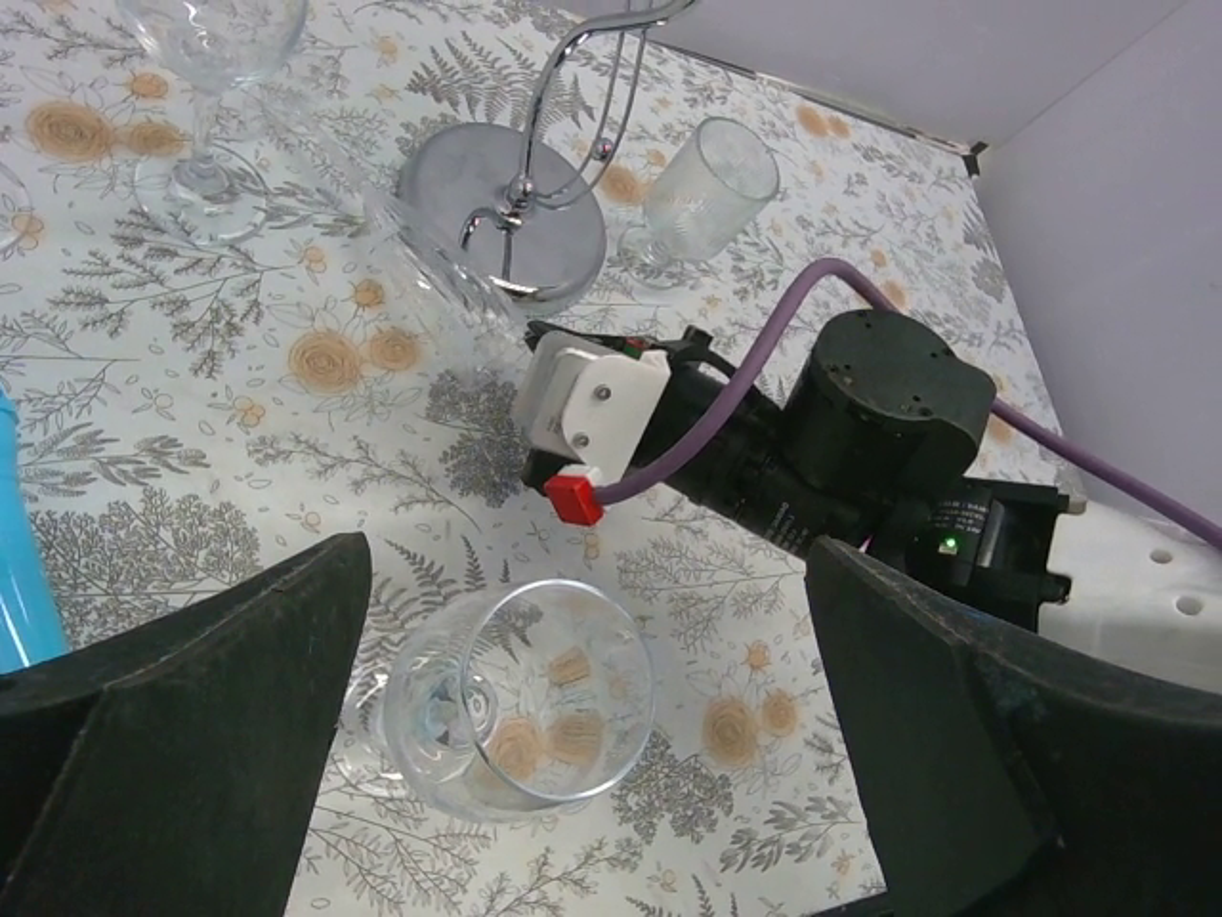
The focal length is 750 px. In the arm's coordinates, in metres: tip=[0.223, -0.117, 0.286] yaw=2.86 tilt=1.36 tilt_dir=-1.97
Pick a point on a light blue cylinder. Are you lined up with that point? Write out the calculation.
Light blue cylinder: at (31, 631)
Spot straight below the gripper: (328, 714)
Offset right in the picture ~ -0.123 m
Offset up in the picture ~ 0.020 m
Picture right, in the arm's axes = (cos(yaw), sin(yaw)) = (cos(2.86), sin(2.86)) = (-0.961, 0.278)
Picture up, in the arm's axes = (-sin(yaw), cos(yaw)) = (-0.278, -0.961)
Move = offset right * picture right + offset up * picture up = -0.123 * (-0.961, 0.278) + 0.020 * (-0.278, -0.961) = (0.113, -0.053) m
Target = tip + move = (0.223, -0.117) + (0.113, -0.053) = (0.336, -0.170) m
Length of the move = sqrt(0.113**2 + (-0.053)**2) = 0.125 m
Lined up (within 0.02 m)? 0.125 >= 0.02, so no
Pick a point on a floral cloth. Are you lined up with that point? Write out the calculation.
Floral cloth: at (231, 405)
Spot straight below the gripper: (328, 714)
Offset right in the picture ~ -0.073 m
Offset up in the picture ~ 0.149 m
Picture right, in the arm's axes = (cos(yaw), sin(yaw)) = (cos(2.86), sin(2.86)) = (-0.961, 0.278)
Picture up, in the arm's axes = (-sin(yaw), cos(yaw)) = (-0.278, -0.961)
Move = offset right * picture right + offset up * picture up = -0.073 * (-0.961, 0.278) + 0.149 * (-0.278, -0.961) = (0.029, -0.163) m
Target = tip + move = (0.223, -0.117) + (0.029, -0.163) = (0.252, -0.280) m
Length of the move = sqrt(0.029**2 + (-0.163)**2) = 0.166 m
Lined up (within 0.02 m)? 0.166 >= 0.02, so no
